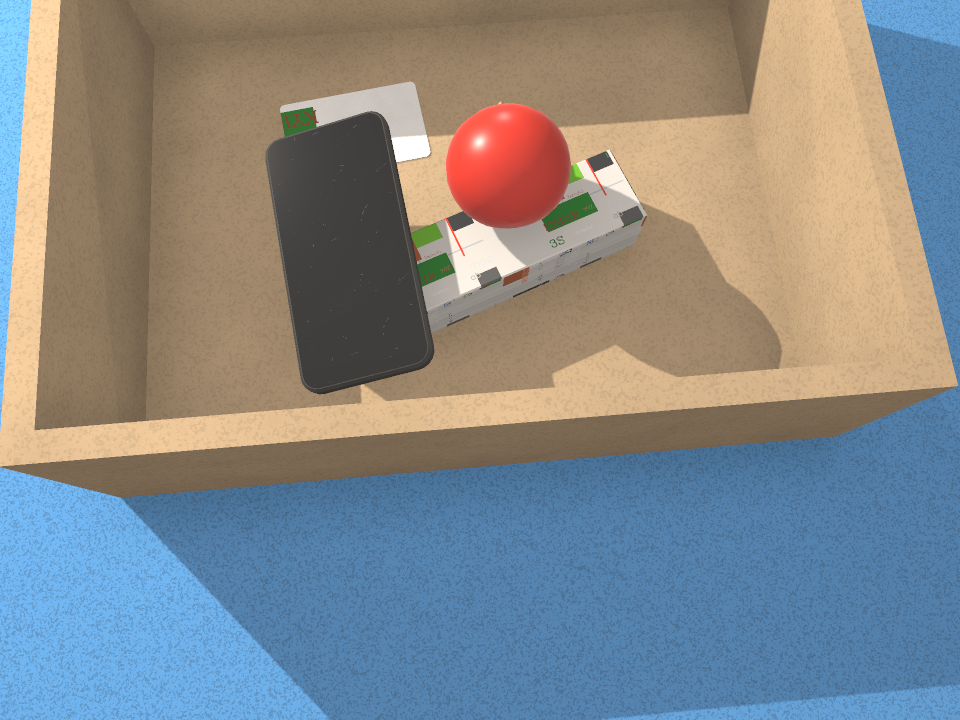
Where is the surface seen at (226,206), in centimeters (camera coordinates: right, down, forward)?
(-15.3, -9.3, 49.0)

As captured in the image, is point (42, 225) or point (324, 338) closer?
point (42, 225)

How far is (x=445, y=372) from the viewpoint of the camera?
46.4cm

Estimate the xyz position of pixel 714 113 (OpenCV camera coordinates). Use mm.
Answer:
(148, -155, 511)

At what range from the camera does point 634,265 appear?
0.48 metres

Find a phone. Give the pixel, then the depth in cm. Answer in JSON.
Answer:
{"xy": [347, 255], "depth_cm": 42.2}

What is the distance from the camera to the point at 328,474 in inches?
16.93

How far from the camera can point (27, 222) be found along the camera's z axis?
35.9 centimetres

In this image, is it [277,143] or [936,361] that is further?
[277,143]

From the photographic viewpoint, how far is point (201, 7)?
1.608 feet

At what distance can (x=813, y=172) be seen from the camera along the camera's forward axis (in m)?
0.43

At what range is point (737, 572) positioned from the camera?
1.438 ft

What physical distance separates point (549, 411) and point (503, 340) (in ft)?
0.44

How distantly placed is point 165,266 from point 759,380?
0.34m

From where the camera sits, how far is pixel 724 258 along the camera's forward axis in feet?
1.59

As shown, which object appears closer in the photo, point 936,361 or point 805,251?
point 936,361

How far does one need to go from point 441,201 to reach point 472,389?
0.389 ft

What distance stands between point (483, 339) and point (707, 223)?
0.15 m
